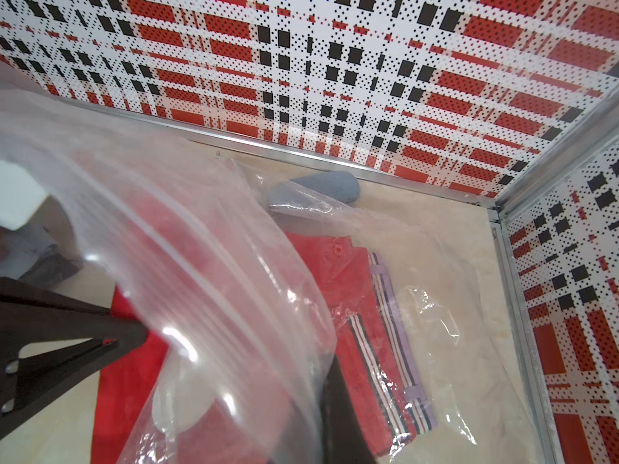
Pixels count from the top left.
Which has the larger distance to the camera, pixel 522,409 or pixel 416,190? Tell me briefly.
Comparing pixel 416,190 and pixel 522,409, the more distant object is pixel 416,190.
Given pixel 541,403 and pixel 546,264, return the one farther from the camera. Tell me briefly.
When pixel 541,403 and pixel 546,264 are compared by camera distance, the farther is pixel 546,264.
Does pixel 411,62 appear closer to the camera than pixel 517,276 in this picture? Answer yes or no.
yes
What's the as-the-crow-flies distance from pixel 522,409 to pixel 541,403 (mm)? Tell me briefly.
Straight-line distance, pixel 522,409 to pixel 541,403: 52 millimeters.
